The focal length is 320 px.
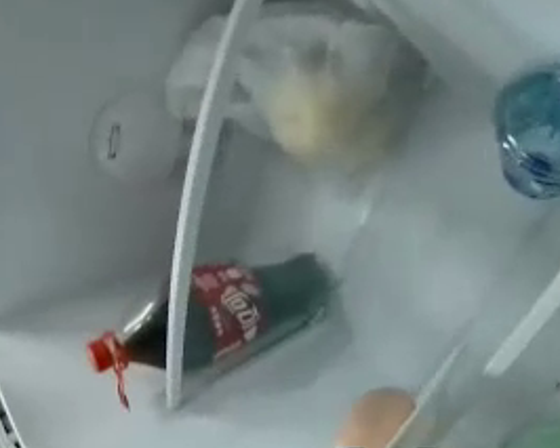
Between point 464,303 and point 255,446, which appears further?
point 464,303

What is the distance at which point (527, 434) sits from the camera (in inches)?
9.70

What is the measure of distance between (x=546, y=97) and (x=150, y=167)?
39.8 centimetres

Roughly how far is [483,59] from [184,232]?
10.37 inches

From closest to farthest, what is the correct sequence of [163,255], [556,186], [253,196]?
[556,186] → [163,255] → [253,196]

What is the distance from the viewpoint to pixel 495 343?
0.314 m

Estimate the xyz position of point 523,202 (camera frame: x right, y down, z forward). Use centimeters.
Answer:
(26.4, -3.7, 29.1)

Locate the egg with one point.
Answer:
(380, 417)

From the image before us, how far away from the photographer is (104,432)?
270 mm

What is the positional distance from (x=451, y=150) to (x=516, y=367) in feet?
0.955

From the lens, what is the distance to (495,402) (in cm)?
31.2

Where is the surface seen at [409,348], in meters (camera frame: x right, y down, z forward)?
(0.180, 0.176, 0.403)

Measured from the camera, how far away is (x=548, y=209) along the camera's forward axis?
0.887 ft

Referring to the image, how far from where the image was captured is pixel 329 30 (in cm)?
24.7

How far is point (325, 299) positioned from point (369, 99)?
304mm

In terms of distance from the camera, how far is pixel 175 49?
13.90 inches

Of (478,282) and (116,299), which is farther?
(116,299)

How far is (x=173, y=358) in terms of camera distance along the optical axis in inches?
10.68
